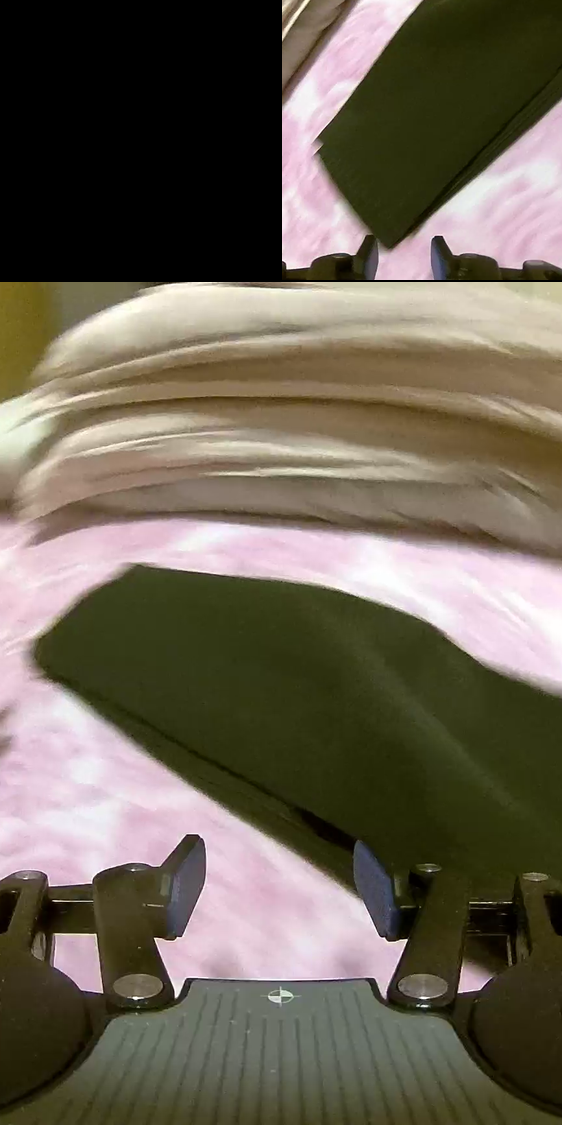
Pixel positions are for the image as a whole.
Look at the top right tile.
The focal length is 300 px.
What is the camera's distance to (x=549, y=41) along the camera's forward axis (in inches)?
10.31

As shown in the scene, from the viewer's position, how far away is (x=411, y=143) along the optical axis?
0.277m

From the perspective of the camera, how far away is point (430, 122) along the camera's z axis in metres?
0.277

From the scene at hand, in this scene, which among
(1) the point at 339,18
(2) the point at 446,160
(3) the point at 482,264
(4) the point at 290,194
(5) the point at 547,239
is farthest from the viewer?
(1) the point at 339,18

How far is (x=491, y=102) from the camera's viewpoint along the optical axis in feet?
0.857

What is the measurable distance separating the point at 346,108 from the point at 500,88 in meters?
0.162

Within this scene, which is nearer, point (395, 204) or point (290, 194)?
point (395, 204)

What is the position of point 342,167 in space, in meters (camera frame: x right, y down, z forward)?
(-0.078, 0.026, 0.298)

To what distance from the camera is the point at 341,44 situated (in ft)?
1.319

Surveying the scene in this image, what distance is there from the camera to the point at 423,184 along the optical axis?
10.13 inches

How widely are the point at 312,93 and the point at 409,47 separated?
15.4 centimetres

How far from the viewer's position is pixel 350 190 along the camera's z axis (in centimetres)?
28.6

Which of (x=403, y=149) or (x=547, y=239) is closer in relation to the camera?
(x=547, y=239)

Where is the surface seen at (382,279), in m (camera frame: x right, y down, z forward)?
(-0.033, 0.117, 0.241)

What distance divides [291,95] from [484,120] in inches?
10.99

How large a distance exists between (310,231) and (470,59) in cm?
23.2

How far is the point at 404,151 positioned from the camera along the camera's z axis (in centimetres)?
27.7
